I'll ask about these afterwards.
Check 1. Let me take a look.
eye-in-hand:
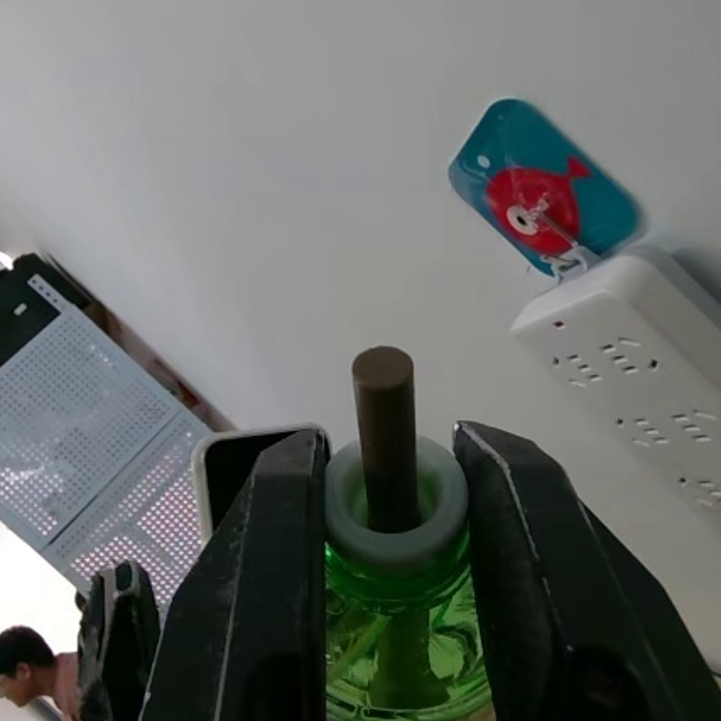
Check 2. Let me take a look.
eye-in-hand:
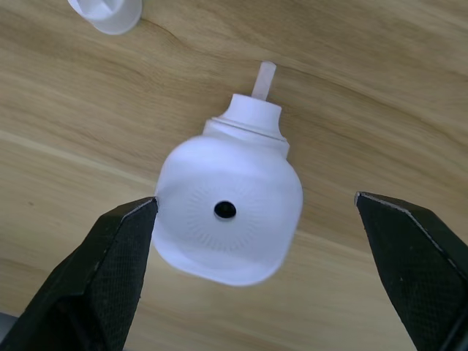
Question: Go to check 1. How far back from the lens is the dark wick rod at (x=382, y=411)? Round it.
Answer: 0.08 m

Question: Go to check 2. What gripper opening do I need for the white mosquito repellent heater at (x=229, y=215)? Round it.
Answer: 0.05 m

